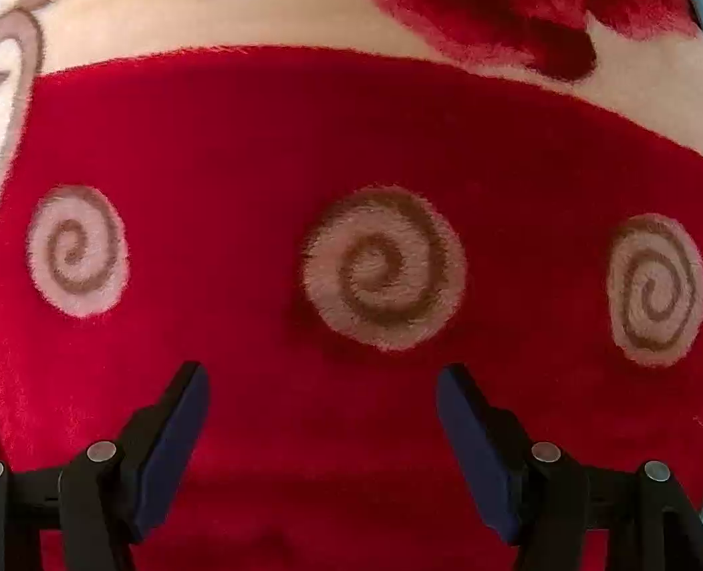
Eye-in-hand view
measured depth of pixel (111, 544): 4.7 cm
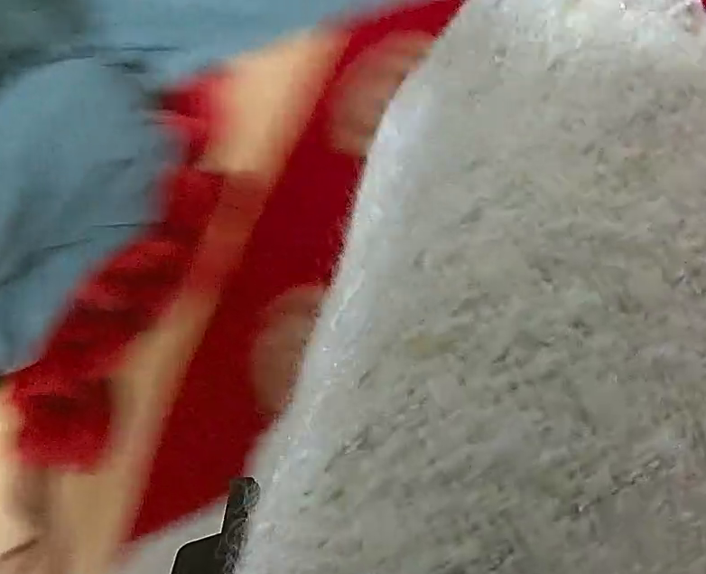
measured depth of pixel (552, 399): 6.2 cm
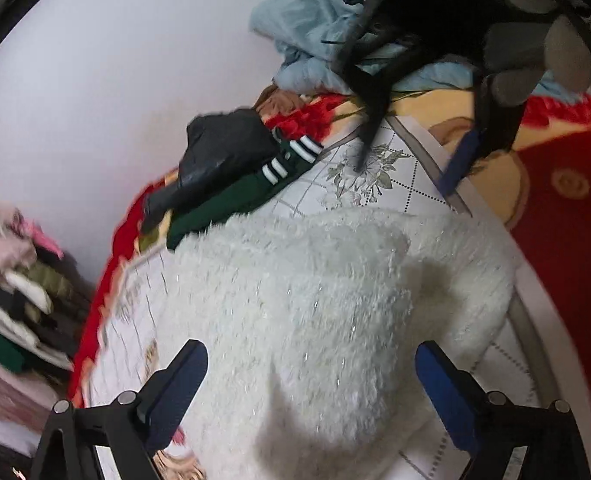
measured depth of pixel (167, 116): 98.7 cm
